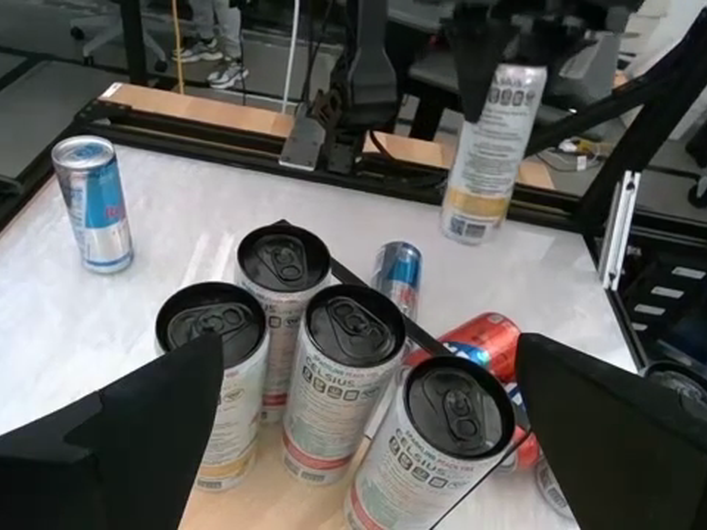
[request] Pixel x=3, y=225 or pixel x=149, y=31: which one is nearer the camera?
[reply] pixel x=3, y=225
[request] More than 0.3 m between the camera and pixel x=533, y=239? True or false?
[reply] true
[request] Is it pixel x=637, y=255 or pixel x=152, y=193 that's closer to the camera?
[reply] pixel x=152, y=193
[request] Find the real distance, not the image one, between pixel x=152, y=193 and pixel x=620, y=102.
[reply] approx. 0.574 m
